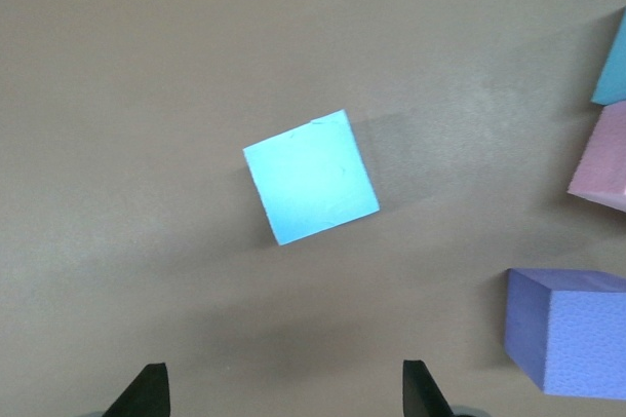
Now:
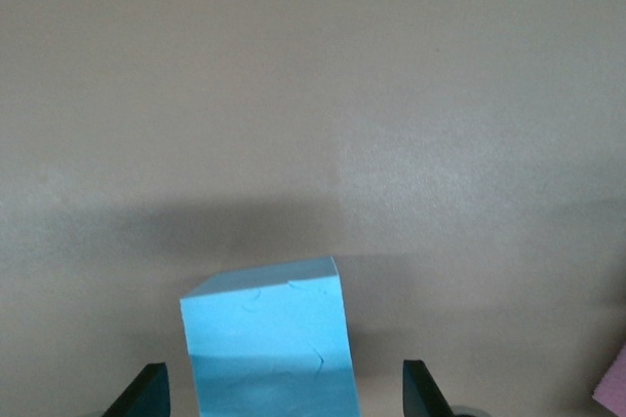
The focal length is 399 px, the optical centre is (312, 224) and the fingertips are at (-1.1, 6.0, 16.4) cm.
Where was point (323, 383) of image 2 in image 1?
[347, 185]
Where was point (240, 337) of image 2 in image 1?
[287, 165]
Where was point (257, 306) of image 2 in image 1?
[293, 142]
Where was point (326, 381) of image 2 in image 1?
[349, 182]
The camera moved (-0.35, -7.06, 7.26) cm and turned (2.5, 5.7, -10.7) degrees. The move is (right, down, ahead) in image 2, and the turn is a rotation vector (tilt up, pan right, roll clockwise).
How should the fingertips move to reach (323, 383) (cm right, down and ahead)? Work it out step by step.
Match in image 1: (347, 185)
Lens distortion: small
With the camera's turn undone = (347, 185) rotated by (-2.5, -5.7, 10.7) degrees = (312, 206)
Parallax in y = 206 − 383 = -177 px
Pixels from centre = 206 − 224 = -18 px
Depth = (focal length × move down − pixels from centre × move ahead) / parallax = (399 × (-7.06) − (-18) × 7.26) / (-177) = (-2816.94 − (-130.68)) / (-177) = -2686.26 / (-177) = 15.2 cm
Right of the camera = (x − centre x) × depth / focal length = (323 − 312) × 15.2 / 399 = 0.4 cm
Down from the camera = (y − centre y) × depth / focal length = (383 − 224) × 15.2 / 399 = 6.1 cm
From the fingertips = (right, down, depth) − fingertips = (0.4, 6.1, 15.2) − (-1.1, 6.0, 16.4) = (1.5, 0.1, -1.2) cm
Between the fingers? yes
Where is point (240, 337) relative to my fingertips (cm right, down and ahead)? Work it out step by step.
Match in image 1: (287, 165)
Lens distortion: small
With the camera's turn undone = (287, 165) rotated by (-2.5, -5.7, 10.7) degrees = (257, 175)
Parallax in y = 175 − 337 = -162 px
Pixels from centre = 175 − 224 = -49 px
Depth = (focal length × move down − pixels from centre × move ahead) / parallax = (399 × (-7.06) − (-49) × 7.26) / (-162) = (-2816.94 − (-355.74)) / (-162) = -2461.2 / (-162) = 15.2 cm
Right of the camera = (x − centre x) × depth / focal length = (240 − 312) × 15.2 / 399 = -2.7 cm
Down from the camera = (y − centre y) × depth / focal length = (337 − 224) × 15.2 / 399 = 4.3 cm
From the fingertips = (right, down, depth) − fingertips = (-2.7, 4.3, 15.2) − (-1.1, 6.0, 16.4) = (-1.6, -1.7, -1.2) cm
Between the fingers? maybe
